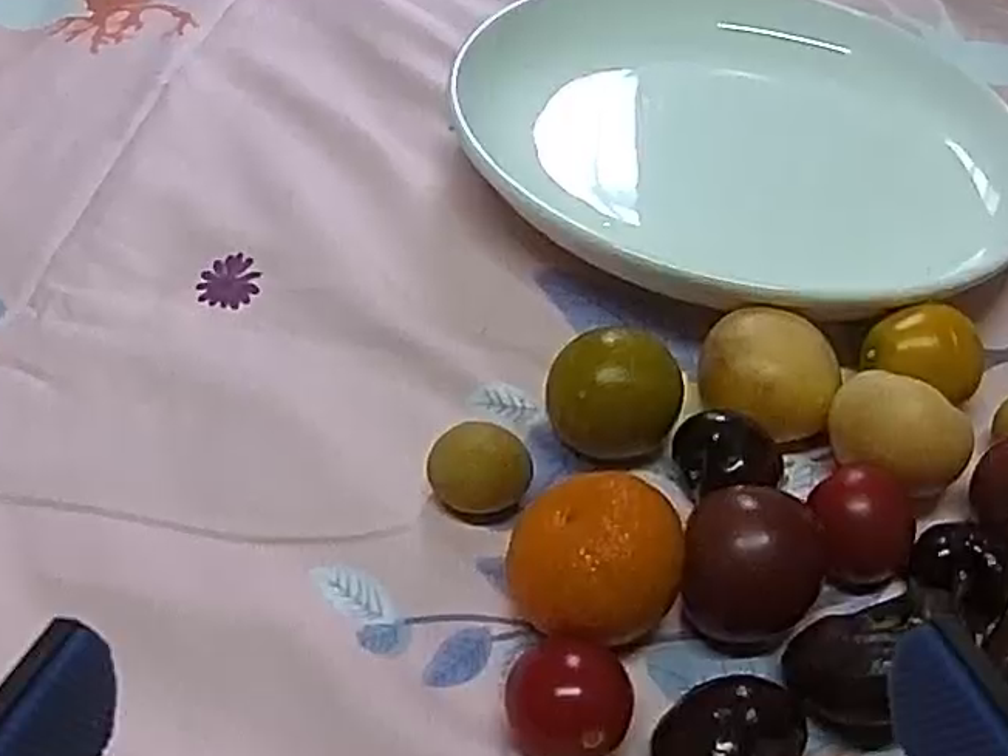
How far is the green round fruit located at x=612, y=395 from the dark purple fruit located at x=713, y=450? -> 0.032 metres
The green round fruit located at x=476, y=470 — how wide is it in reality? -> 0.029 metres
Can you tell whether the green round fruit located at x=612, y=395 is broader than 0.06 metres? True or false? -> False
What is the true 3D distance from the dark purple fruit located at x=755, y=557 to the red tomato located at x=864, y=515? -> 0.039 metres
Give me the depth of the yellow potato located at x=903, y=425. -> 0.250 metres
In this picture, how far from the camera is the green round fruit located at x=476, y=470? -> 0.258 metres
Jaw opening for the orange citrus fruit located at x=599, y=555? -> 0.043 metres
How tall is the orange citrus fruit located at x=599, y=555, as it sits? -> 0.033 metres
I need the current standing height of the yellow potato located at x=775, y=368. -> 0.028 metres
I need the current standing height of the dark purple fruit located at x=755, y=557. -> 0.032 metres
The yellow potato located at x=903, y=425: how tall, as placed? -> 0.035 metres
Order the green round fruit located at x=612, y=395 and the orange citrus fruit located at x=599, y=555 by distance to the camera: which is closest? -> The orange citrus fruit
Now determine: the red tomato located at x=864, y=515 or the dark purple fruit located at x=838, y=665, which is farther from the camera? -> The red tomato
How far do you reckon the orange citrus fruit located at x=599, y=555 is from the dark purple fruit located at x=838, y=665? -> 0.063 metres
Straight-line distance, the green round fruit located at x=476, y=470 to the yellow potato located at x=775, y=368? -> 0.093 metres
